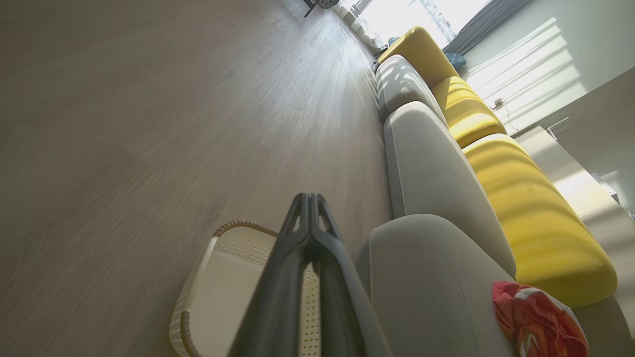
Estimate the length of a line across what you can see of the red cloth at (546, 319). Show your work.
True size ≈ 13.8 cm
Opposite edges: (497, 319), (574, 319)
Apparent size = 574 − 497 = 77 px
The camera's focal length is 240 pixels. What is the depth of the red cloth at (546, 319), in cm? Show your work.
Depth = focal length × true size / apparent size = 240 × 13.8 / 77 = 43.0 cm
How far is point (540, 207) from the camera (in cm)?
121.5
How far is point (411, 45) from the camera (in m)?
2.66
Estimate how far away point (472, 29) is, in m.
3.25
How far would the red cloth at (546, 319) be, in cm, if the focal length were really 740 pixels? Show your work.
Depth = focal length × true size / apparent size = 740 × 13.8 / 77 = 132.6 cm
